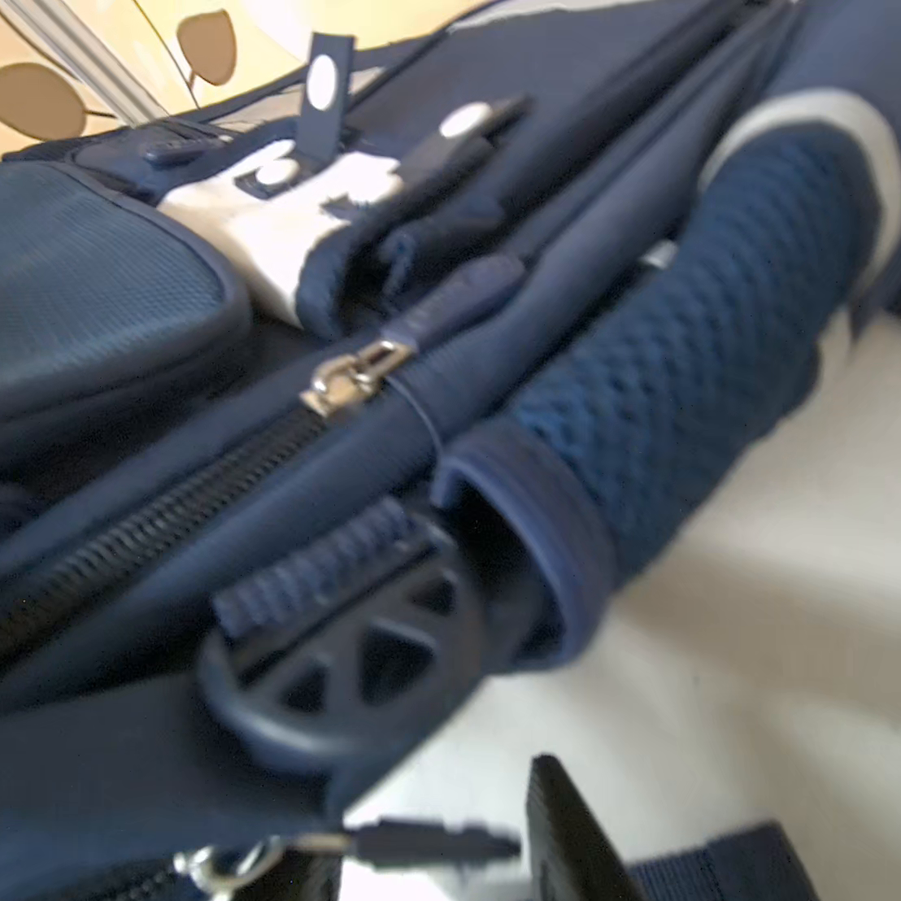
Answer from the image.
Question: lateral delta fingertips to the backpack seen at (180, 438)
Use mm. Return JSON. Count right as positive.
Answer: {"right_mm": -39}

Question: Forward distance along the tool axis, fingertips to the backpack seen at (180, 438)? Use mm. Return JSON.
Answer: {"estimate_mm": 17}

